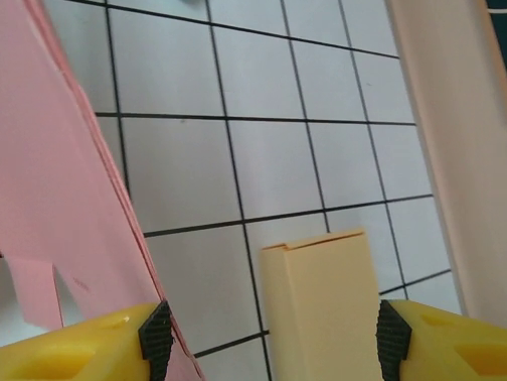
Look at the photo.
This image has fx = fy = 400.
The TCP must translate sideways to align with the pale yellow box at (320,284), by 0.045 metres to the right.
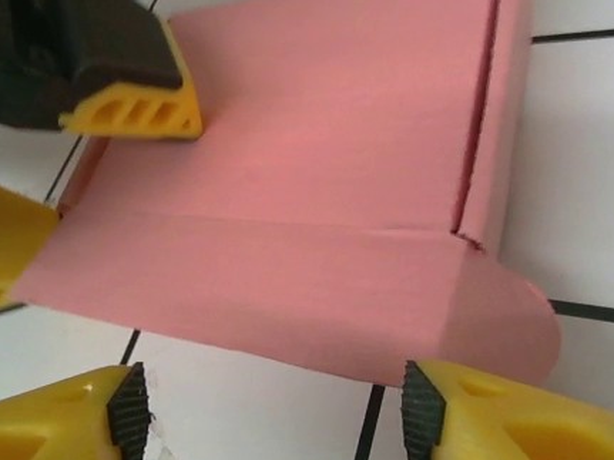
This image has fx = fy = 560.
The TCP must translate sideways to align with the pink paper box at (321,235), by 0.014 metres to the right.
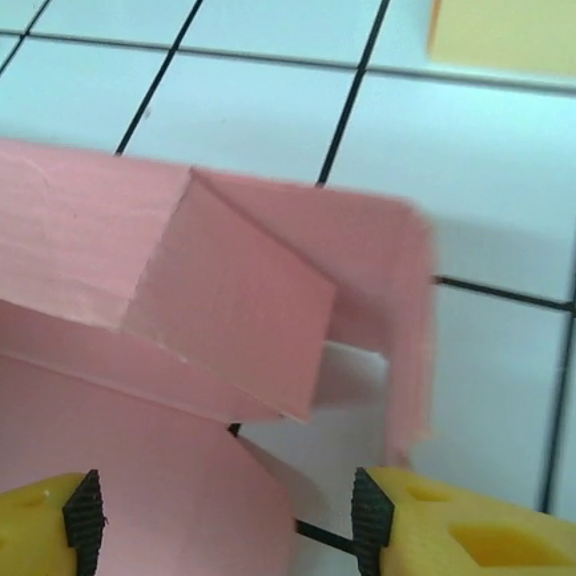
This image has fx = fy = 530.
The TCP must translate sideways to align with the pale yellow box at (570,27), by 0.137 metres to the right.
